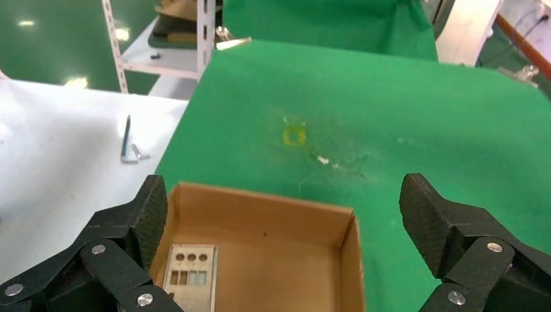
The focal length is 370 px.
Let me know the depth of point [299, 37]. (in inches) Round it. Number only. 50
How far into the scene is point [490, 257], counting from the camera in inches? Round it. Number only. 4
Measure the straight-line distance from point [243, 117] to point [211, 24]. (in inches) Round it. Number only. 9
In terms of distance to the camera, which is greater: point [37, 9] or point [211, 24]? point [37, 9]
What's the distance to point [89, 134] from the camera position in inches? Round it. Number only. 26
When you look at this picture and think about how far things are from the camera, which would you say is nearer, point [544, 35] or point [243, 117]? point [243, 117]
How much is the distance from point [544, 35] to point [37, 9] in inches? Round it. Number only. 142
